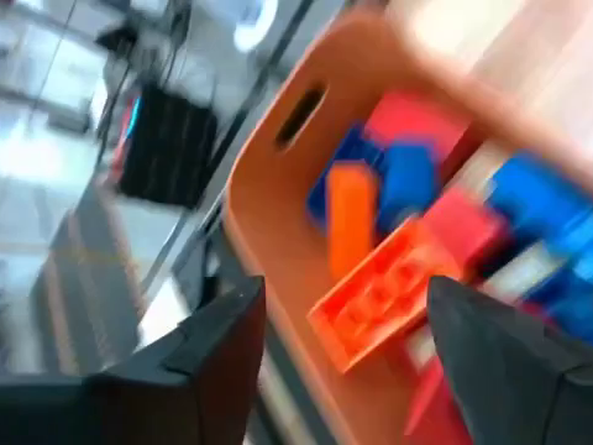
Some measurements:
What left/right and up/down correction puts the red block @ column 408, row 118 dead ahead of the jaws?
4.5 centimetres right and 3.6 centimetres up, roughly.
What left/right and up/down correction puts the orange block @ column 350, row 177 dead ahead of the jaws?
1.2 centimetres right and 0.5 centimetres up, roughly.
What left/right and up/down correction puts the blue block @ column 358, row 148 dead ahead of the jaws?
2.1 centimetres right and 1.5 centimetres up, roughly.
